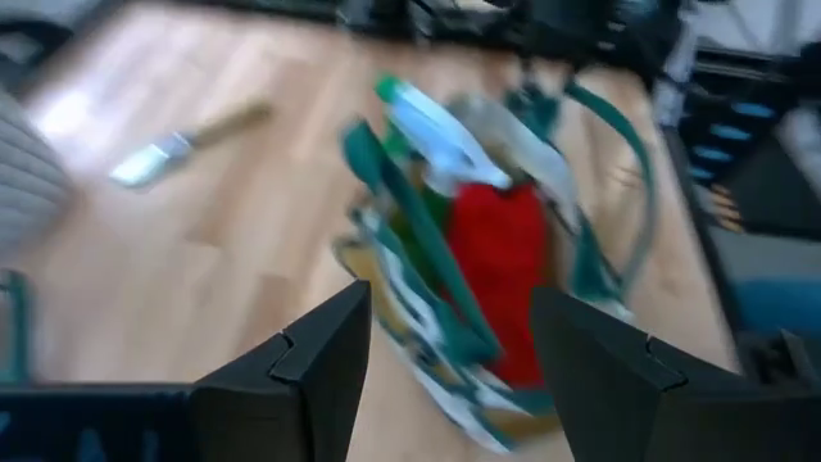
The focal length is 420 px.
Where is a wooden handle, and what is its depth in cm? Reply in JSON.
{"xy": [254, 111], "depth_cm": 48.1}
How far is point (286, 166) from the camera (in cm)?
43.9
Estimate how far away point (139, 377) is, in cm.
29.9
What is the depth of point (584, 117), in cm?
52.6
